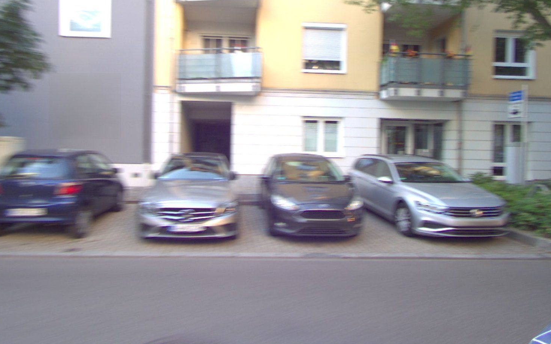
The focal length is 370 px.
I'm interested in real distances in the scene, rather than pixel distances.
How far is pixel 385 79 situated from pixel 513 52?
187 inches

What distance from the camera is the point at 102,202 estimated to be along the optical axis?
7.14 meters

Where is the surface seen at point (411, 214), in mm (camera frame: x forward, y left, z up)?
(7349, -2546, -758)

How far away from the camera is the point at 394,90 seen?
1205 centimetres

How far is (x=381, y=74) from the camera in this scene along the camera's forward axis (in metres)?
12.8

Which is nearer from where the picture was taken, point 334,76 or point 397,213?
point 397,213

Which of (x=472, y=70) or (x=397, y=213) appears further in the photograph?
(x=472, y=70)

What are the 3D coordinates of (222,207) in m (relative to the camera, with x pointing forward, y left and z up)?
(6.32, 0.91, -0.58)

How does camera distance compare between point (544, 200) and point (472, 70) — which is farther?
point (472, 70)

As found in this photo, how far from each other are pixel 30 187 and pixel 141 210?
184 centimetres

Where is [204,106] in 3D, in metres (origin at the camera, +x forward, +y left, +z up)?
(15.12, 2.96, 2.62)

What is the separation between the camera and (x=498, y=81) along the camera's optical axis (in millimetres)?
13450

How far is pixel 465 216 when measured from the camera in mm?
6725

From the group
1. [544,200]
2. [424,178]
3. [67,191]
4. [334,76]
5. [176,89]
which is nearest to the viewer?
[67,191]

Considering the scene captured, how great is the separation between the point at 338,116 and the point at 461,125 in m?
4.23

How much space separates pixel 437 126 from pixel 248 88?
910cm

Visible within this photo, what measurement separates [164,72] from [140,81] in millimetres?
827

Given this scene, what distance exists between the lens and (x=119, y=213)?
8.56 m

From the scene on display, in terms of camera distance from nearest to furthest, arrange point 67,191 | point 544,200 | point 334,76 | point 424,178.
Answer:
point 67,191 → point 544,200 → point 424,178 → point 334,76

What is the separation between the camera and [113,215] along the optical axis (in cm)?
826

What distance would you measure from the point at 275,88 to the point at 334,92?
2014 mm

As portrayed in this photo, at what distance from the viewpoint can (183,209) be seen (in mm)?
6207

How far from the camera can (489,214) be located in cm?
684
